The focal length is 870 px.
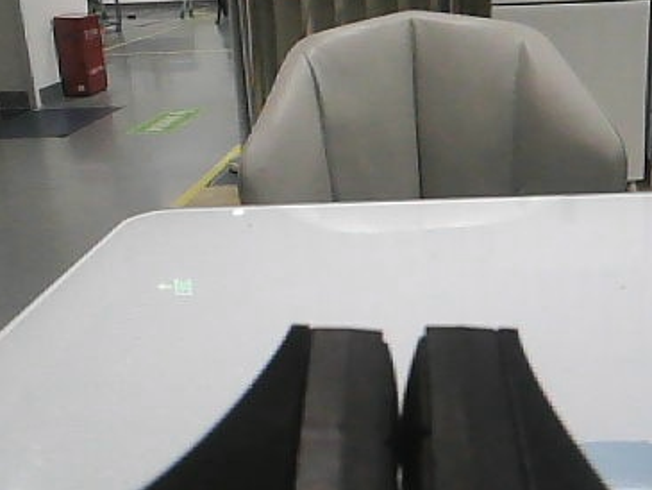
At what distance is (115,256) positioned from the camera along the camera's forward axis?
0.839 meters

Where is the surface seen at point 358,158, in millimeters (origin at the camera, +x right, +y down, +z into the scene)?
(42, -113, 1140)

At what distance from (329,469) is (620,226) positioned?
0.771 meters

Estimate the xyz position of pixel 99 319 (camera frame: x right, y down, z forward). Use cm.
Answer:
(-17.3, 5.6, 69.8)

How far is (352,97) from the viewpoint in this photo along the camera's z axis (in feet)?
3.740

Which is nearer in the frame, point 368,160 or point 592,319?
point 592,319

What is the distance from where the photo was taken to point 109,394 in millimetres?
583

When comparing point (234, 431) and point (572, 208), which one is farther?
point (572, 208)

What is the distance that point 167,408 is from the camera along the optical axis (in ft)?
1.823

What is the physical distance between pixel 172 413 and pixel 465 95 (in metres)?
0.716

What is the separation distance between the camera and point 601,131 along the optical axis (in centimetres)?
105.0

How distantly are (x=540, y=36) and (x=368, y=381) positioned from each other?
1.124m

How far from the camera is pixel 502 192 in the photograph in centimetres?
113.1

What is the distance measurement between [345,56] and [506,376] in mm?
1083

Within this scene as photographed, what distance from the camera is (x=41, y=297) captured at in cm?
75.3

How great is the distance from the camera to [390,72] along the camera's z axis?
115.6 cm

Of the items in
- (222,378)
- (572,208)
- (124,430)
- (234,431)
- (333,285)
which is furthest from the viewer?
(572,208)

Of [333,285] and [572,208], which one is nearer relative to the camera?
[333,285]

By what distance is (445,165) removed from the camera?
1155mm

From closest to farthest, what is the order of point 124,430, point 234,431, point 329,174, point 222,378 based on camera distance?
1. point 234,431
2. point 124,430
3. point 222,378
4. point 329,174

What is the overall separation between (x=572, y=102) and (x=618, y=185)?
12.4 centimetres

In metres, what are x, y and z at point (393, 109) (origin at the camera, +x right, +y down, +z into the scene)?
(0.090, -0.180, 1.154)
